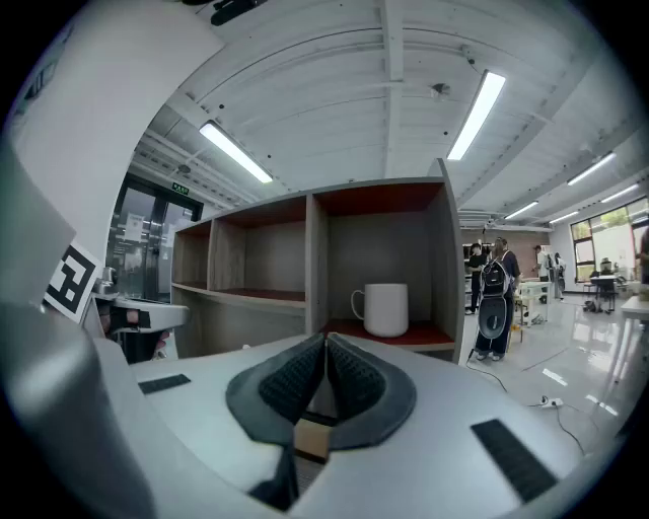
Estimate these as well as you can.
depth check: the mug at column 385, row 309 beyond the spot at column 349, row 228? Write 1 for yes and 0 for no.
0
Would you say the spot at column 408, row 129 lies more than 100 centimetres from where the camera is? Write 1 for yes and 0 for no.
1
